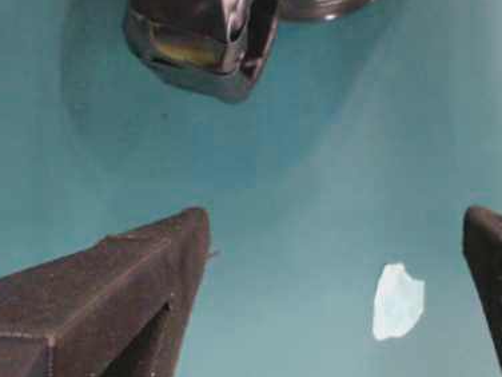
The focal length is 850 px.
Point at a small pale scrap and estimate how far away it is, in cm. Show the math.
Position in the image: (398, 301)
Opposite edges: (398, 262), (398, 338)
Apparent size = 338 - 262 = 76 px
Real size ≈ 1.8 cm
Distance = focal length * real size / apparent size = 850 * 1.8 / 76 = 20.1 cm
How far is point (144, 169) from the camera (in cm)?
20.6
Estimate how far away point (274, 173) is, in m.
0.206
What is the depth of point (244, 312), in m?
0.204
